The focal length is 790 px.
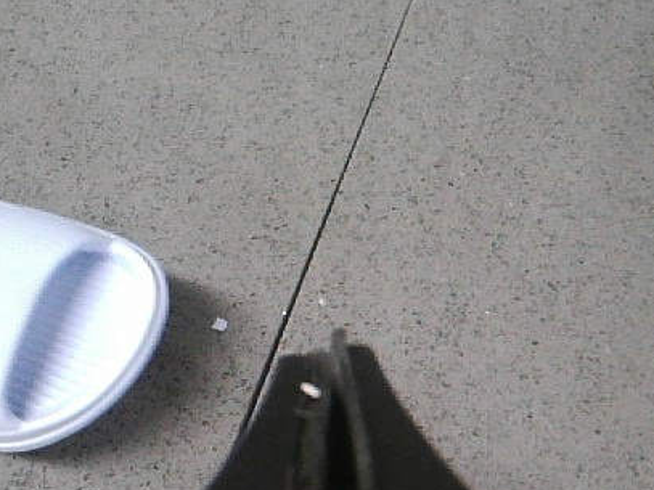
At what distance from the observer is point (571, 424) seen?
37.4 centimetres

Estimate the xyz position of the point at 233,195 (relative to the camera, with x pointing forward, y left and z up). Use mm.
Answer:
(443, 53, 28)

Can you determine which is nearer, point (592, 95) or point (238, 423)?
point (238, 423)

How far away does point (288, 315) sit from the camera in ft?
1.337

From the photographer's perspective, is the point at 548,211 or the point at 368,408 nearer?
the point at 368,408

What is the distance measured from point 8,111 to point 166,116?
97mm

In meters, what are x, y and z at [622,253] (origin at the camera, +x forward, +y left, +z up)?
(0.420, -0.155, -0.004)

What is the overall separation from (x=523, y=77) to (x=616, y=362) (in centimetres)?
18.6

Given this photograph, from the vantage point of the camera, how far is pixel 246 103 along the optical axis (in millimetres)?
479

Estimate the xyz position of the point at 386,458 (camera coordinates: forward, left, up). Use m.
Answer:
(0.084, -0.006, -0.022)

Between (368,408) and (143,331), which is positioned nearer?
(368,408)

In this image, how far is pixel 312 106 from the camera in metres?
0.476

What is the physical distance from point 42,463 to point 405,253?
0.669 feet

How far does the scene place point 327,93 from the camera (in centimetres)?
48.2

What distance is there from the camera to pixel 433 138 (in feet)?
1.514

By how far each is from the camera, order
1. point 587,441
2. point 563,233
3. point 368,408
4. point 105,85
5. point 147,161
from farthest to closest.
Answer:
point 105,85 → point 147,161 → point 563,233 → point 587,441 → point 368,408

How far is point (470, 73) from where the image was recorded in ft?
1.602

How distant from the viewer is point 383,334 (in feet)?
1.303

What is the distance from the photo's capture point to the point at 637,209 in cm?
43.4

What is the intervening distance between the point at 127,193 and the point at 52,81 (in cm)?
10.6

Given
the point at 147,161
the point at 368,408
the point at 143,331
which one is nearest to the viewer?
the point at 368,408

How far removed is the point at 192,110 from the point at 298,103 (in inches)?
2.55

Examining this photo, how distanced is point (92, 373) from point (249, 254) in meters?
0.122
